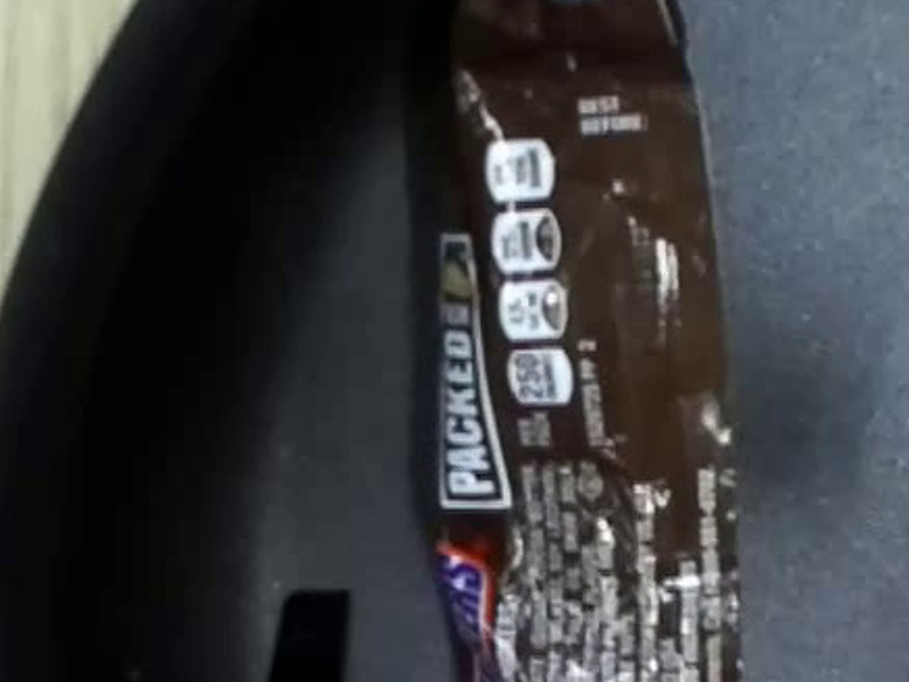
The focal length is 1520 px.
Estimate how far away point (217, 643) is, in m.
0.206
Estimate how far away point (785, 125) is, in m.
0.208
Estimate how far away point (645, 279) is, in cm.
18.6
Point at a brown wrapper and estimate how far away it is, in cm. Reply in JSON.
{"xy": [587, 487], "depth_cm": 19.1}
